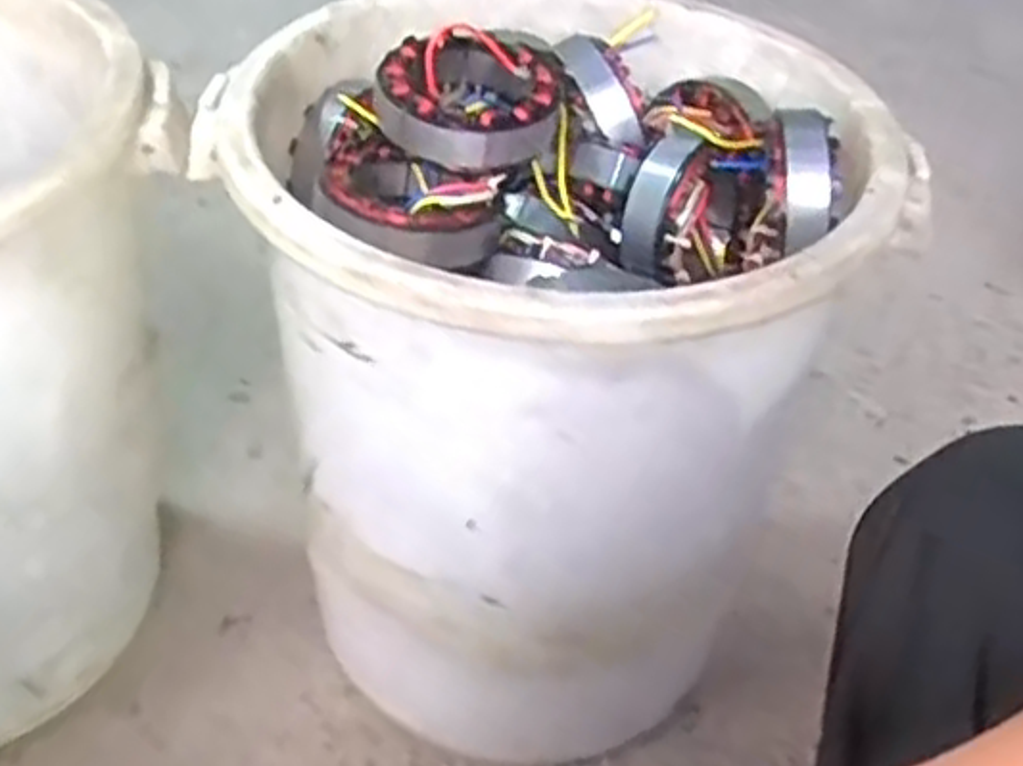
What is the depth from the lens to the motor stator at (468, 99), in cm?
75.2
